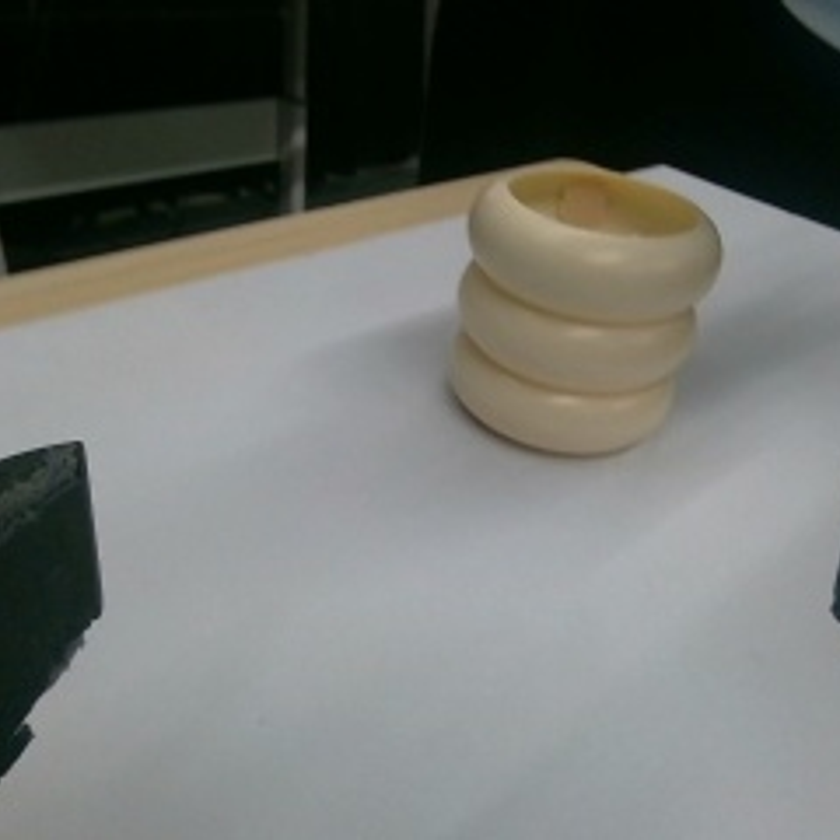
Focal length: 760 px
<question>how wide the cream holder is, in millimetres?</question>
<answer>approximately 97 mm</answer>
